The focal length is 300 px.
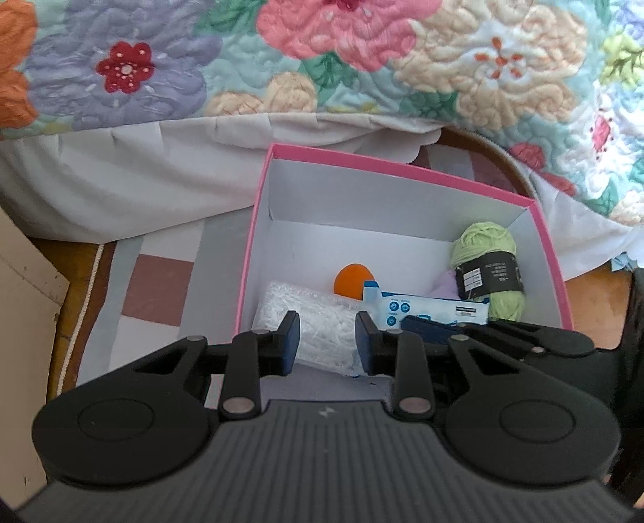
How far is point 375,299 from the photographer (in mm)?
242

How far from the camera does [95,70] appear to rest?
0.144 metres

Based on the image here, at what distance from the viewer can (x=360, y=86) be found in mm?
247

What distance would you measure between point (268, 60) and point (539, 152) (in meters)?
0.273

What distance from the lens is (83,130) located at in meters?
0.176

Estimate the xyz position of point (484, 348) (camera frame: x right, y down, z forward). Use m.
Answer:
(0.052, 0.033, 0.083)

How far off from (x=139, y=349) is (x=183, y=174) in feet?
0.553

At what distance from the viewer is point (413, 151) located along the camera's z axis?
311mm

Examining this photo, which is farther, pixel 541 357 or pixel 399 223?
pixel 399 223

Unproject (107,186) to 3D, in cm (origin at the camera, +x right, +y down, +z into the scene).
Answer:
(-20.2, -5.6, 22.2)

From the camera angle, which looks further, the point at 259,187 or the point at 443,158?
the point at 443,158

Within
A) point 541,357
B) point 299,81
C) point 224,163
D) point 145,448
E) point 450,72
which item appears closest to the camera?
point 145,448

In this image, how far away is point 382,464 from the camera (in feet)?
0.142

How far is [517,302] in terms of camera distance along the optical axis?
0.251 metres

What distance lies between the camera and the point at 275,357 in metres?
0.098

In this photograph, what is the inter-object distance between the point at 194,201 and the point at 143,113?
10.6cm

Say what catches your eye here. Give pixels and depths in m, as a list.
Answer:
- patchwork rug (157, 294): 0.257 m
- floral quilt (322, 60): 0.231 m
- white bubble packet (322, 318): 0.223 m
- green yarn ball (487, 250): 0.268 m
- pink box (403, 171): 0.249 m
- blue-white wipes pack (427, 308): 0.237 m

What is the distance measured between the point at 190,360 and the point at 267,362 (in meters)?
0.029
